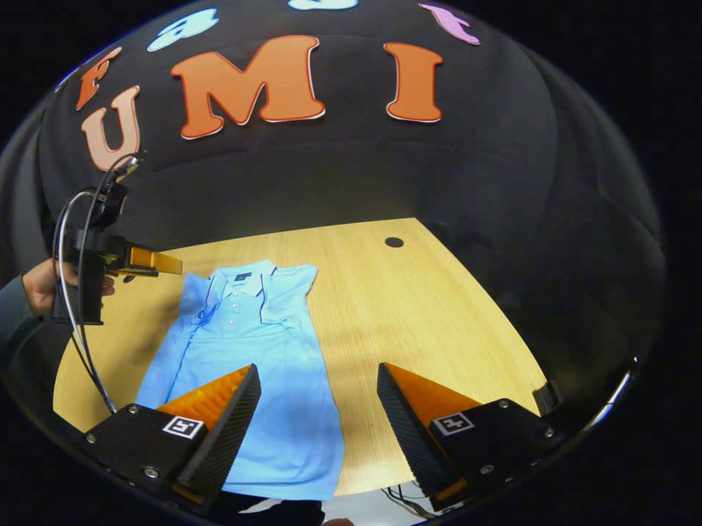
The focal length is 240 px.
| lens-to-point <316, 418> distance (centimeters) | 25 |
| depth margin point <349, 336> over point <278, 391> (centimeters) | 10 |
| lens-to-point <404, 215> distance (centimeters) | 72 |
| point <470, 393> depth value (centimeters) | 27 |
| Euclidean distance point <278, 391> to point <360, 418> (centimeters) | 13 |
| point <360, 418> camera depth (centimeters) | 25 |
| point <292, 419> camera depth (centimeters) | 24 |
